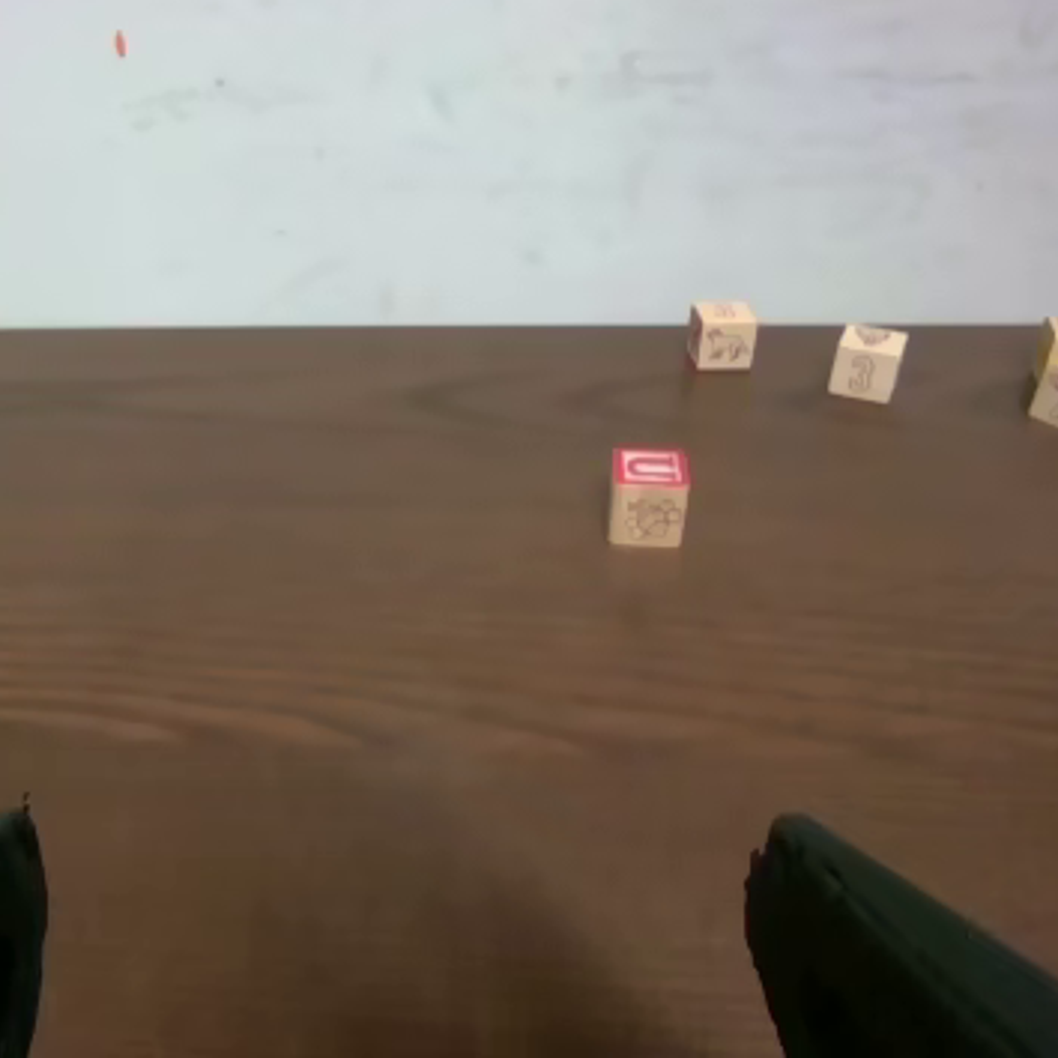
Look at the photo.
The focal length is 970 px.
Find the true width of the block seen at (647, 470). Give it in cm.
Looks like 3.0 cm.
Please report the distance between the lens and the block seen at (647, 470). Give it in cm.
39.6 cm, roughly.
